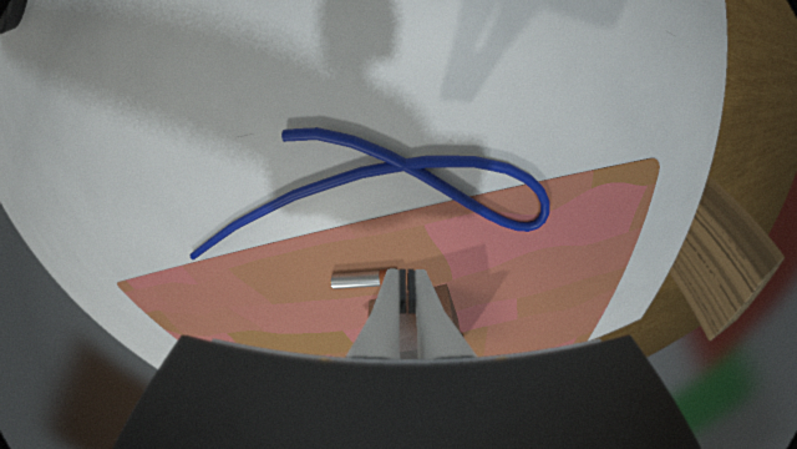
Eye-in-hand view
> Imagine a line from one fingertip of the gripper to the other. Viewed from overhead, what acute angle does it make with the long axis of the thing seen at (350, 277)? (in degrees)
8
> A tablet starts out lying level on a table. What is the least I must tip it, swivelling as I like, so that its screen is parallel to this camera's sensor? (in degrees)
39
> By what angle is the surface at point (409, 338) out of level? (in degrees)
90
